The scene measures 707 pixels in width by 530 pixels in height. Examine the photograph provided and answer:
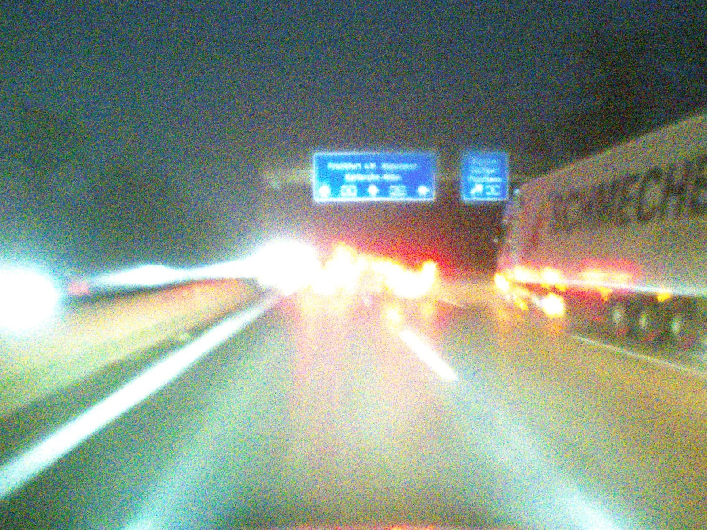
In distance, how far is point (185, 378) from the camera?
31.3ft

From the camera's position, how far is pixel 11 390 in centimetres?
725

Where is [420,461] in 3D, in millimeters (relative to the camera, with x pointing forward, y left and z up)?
(5527, -517, -1445)

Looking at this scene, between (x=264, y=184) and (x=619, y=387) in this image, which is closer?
(x=619, y=387)

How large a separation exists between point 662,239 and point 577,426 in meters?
7.83

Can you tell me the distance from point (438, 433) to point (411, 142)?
48.7 meters

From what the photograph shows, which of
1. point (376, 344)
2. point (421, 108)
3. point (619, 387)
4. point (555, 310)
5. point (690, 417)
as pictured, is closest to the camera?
point (690, 417)

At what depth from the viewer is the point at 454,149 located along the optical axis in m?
54.3

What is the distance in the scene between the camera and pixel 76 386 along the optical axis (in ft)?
28.5

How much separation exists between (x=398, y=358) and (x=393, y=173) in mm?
43204

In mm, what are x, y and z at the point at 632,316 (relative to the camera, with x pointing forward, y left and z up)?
(14880, -5793, -1006)

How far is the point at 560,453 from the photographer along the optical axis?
588 cm

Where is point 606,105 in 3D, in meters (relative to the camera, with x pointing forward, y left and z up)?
(61.95, -21.88, 13.17)

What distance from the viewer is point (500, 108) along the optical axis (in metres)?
53.5

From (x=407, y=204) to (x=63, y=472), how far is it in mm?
49603

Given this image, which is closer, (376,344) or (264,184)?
(376,344)

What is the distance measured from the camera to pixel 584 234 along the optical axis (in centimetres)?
1761

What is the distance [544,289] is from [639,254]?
244 inches

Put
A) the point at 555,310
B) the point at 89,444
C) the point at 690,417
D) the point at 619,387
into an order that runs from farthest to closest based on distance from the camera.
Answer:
the point at 555,310 → the point at 619,387 → the point at 690,417 → the point at 89,444

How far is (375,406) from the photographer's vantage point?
7.65m

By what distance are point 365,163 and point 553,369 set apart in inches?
1748

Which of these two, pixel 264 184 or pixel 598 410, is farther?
pixel 264 184

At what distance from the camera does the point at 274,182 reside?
5383 cm
